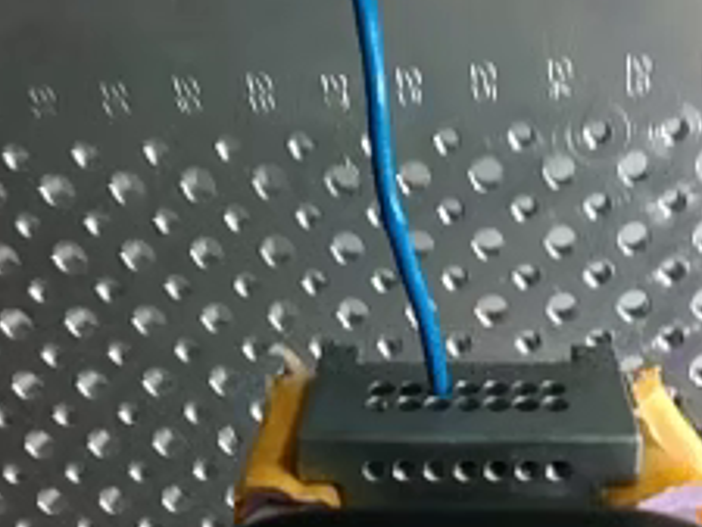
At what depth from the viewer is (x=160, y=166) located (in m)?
0.27

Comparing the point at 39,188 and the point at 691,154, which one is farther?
the point at 39,188

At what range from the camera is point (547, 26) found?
0.24 metres

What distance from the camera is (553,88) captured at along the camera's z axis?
0.798 feet

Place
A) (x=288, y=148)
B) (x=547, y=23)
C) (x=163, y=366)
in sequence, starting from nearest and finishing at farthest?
(x=547, y=23) → (x=288, y=148) → (x=163, y=366)

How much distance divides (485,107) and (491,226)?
3.3 centimetres

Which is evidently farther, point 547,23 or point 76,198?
point 76,198

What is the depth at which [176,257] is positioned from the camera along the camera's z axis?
0.28 metres

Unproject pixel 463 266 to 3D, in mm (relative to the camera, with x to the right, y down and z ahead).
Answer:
(31, 1, 262)

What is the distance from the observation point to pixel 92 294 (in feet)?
0.93

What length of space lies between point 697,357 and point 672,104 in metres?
0.07

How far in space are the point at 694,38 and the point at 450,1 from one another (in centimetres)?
6.3

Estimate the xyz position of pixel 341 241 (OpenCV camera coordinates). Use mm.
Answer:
(-3, -6, 265)

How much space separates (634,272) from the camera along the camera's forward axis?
254 millimetres

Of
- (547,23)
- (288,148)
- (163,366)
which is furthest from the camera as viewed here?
(163,366)

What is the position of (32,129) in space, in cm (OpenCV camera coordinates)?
(-8.6, -3.7, 27.0)

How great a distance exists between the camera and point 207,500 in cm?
29.8

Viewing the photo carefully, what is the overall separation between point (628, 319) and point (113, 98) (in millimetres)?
154

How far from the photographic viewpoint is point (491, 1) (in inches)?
9.42

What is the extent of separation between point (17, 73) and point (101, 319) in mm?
72

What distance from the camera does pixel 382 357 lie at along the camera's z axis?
0.27 m

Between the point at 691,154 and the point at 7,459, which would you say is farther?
the point at 7,459

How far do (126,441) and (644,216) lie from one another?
0.553 feet
